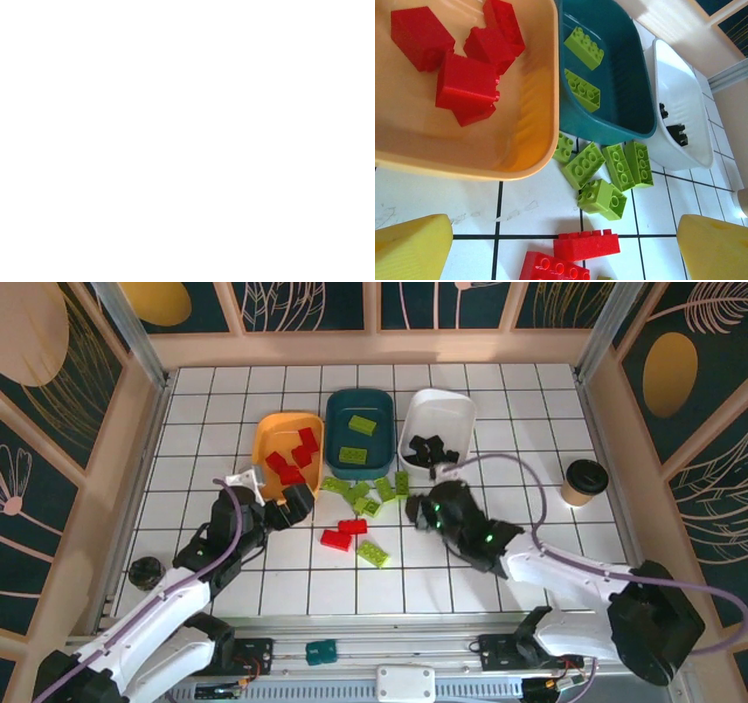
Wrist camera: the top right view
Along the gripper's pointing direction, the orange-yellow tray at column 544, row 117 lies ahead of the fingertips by 0.133 m.
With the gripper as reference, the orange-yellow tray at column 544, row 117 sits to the left.
